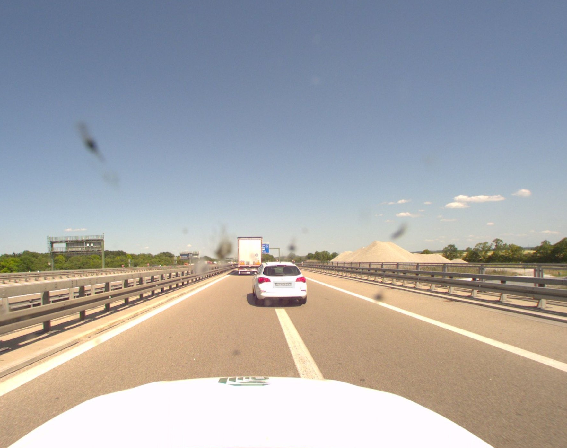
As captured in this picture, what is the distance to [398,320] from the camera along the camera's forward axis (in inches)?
311

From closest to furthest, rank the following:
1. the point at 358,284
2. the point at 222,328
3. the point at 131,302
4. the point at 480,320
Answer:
the point at 222,328, the point at 480,320, the point at 131,302, the point at 358,284

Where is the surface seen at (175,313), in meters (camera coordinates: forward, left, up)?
(8.53, 3.16, -2.58)

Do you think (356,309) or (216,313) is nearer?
(216,313)

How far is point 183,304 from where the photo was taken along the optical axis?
34.0 ft

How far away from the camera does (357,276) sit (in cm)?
2532

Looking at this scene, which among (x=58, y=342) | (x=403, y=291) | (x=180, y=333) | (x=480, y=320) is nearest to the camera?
(x=58, y=342)

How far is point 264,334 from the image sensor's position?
625 centimetres

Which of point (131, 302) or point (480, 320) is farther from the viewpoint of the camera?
point (131, 302)

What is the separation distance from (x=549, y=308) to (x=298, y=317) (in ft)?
22.0

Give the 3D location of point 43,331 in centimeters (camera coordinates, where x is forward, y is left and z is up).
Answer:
(561, 494, -216)

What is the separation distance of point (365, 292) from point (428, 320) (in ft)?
21.6

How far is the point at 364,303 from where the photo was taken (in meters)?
10.9

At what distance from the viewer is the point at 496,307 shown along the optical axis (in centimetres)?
998

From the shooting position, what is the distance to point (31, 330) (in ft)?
18.8

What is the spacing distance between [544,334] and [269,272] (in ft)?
20.5

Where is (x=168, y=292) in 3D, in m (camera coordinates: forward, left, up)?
(13.78, 5.43, -3.16)

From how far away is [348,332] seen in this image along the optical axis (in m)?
6.44

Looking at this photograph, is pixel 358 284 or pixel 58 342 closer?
pixel 58 342

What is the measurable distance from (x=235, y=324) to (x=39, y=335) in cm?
412

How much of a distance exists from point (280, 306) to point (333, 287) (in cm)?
767

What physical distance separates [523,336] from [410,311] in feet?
10.1

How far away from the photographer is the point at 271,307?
9.83 m
